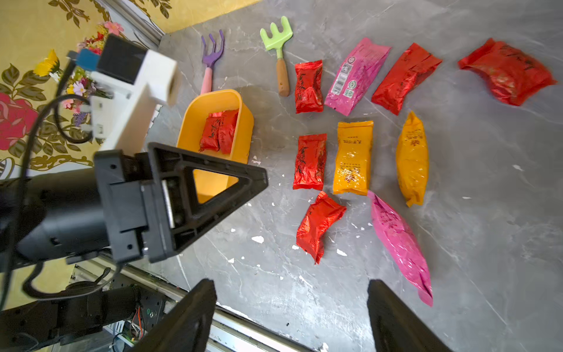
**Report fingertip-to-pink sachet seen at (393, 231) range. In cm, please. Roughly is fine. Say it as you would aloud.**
Twenty centimetres.

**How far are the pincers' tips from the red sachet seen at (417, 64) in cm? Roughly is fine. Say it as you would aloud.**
Thirty-six centimetres.

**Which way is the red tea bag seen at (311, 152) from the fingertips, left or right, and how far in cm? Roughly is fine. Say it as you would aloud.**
Four centimetres to the right.

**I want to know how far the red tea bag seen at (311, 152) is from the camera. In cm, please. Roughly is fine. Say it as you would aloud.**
Thirty-four centimetres.

